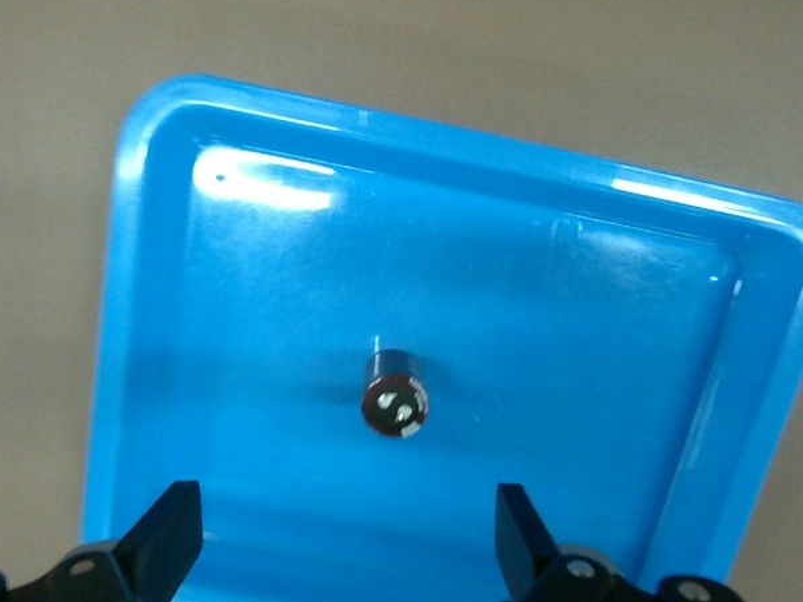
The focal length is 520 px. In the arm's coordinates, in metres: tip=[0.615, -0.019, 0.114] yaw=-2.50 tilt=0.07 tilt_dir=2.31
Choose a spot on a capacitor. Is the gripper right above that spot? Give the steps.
Capacitor: at (395, 402)
Where the gripper would land: (359, 400)
Error right in the picture ≈ 0.018 m
Error up in the picture ≈ 0.014 m
Picture right, in the arm's axes = (cos(yaw), sin(yaw)) = (cos(-2.50), sin(-2.50)) = (-0.801, -0.598)
Picture up, in the arm's axes = (-sin(yaw), cos(yaw)) = (0.598, -0.801)
Move = error right * picture right + error up * picture up = 0.018 * (-0.801, -0.598) + 0.014 * (0.598, -0.801) = (-0.006, -0.022) m
Goal = tip + move = (0.615, -0.019) + (-0.006, -0.022) = (0.609, -0.041) m
Distance to move = sqrt((-0.006)^2 + (-0.022)^2) = 0.023 m
Lined up (within 0.02 m)? 0.023 >= 0.02, so no
